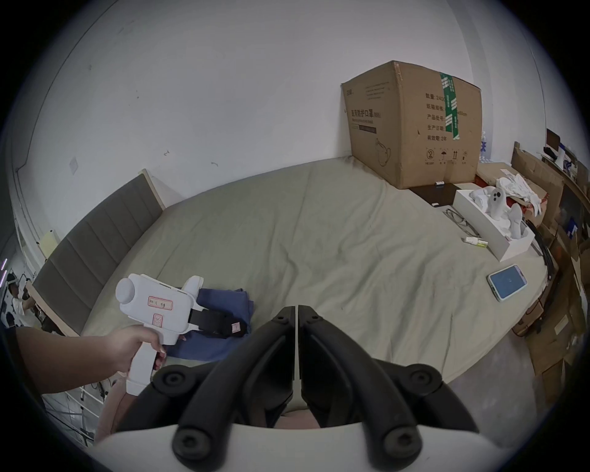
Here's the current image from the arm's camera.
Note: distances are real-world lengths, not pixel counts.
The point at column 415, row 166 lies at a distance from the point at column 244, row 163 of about 39 inches.
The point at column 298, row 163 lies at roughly 43 inches from the camera.
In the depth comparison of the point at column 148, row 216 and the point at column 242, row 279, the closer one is the point at column 242, row 279.
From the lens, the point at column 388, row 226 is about 17 inches away.
